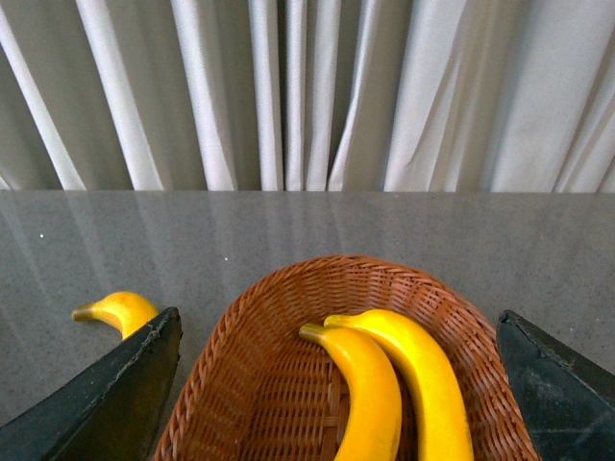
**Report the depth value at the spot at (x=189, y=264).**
It's about 50.3cm away.

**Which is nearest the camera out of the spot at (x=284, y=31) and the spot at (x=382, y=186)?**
The spot at (x=284, y=31) is in front.

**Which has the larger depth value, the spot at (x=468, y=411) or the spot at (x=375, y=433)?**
My answer is the spot at (x=468, y=411).

